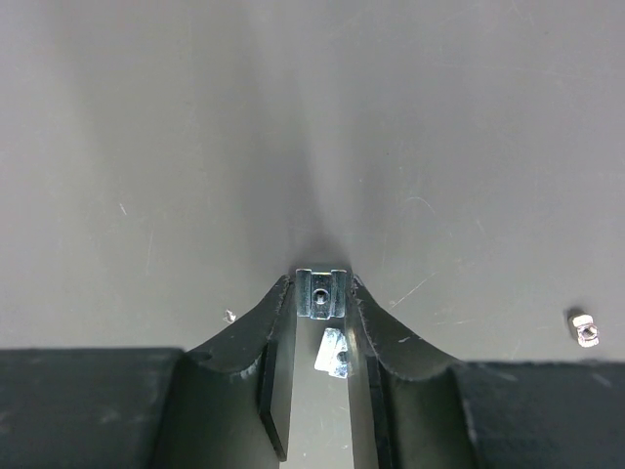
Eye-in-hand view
(1) Is the spot at (40, 364) less than 1.8 centimetres from the camera?
(A) No
(B) Yes
Solution: A
(2) Which one is more distant from the lens: the spot at (216, 217) or the spot at (281, 330)?
(A) the spot at (281, 330)
(B) the spot at (216, 217)
Solution: B
(3) Guess how far the spot at (166, 309) is from the lens.
(A) 8 centimetres
(B) 15 centimetres
(C) 28 centimetres
(D) 52 centimetres
Solution: B
(4) What's the depth of the spot at (342, 317) in this frame?
(A) 15 centimetres
(B) 27 centimetres
Solution: A
(5) How far are the spot at (216, 217) and the spot at (548, 251) from each other?
(A) 13 centimetres
(B) 18 centimetres
Solution: A
